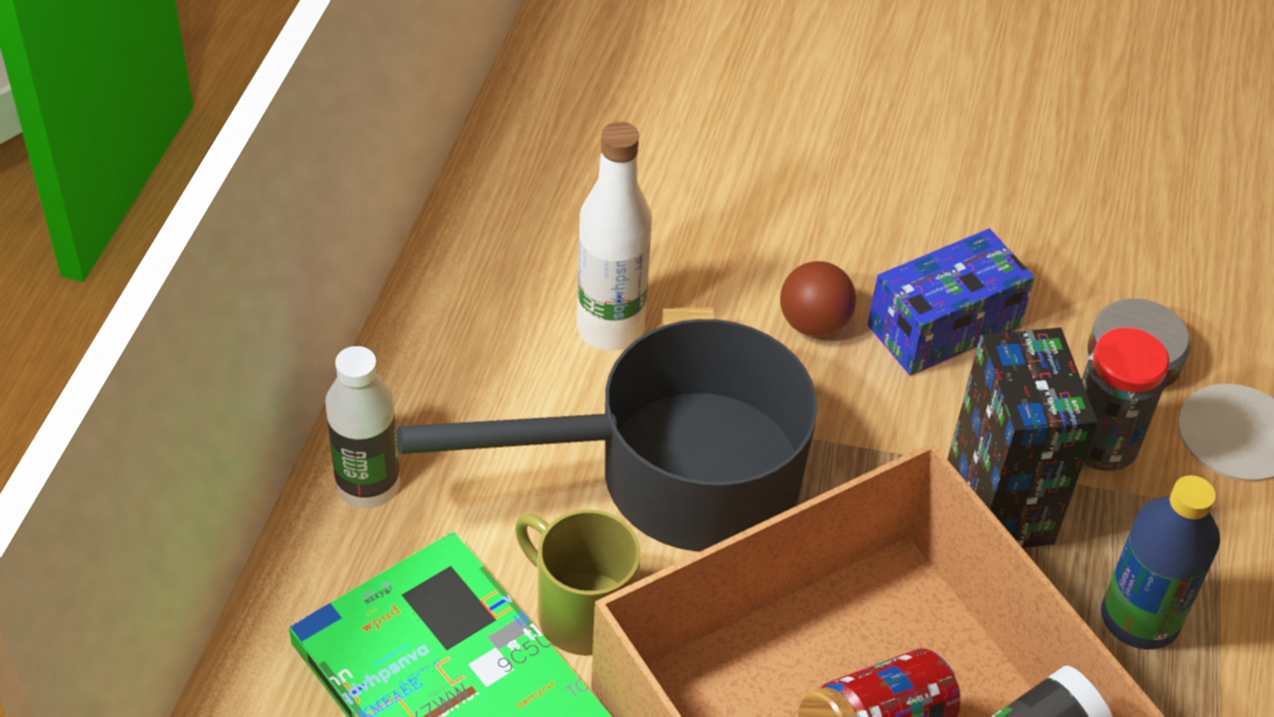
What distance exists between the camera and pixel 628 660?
142.0cm

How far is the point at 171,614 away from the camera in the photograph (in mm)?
1449

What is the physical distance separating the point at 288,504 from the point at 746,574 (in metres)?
0.38

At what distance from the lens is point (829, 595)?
1.59 meters

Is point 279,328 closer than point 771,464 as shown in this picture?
Yes

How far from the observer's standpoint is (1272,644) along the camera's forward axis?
5.188 ft

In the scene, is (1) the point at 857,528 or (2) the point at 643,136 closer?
(1) the point at 857,528

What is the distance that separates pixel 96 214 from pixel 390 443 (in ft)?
5.14

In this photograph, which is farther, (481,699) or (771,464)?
(771,464)

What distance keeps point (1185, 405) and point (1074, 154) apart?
1.037 ft

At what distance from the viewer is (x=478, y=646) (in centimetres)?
152.1

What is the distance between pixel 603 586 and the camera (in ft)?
5.20

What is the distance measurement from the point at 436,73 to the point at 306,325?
312 millimetres

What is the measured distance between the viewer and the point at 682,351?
5.483ft

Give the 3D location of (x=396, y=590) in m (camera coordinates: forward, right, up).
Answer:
(1.550, -0.186, -0.180)

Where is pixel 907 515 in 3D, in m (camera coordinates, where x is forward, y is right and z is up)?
(1.601, 0.217, -0.126)

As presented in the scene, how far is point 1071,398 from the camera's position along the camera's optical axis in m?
1.52

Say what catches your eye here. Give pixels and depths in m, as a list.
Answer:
- box (1024, 431): 1.504 m
- jar (1123, 394): 1.606 m
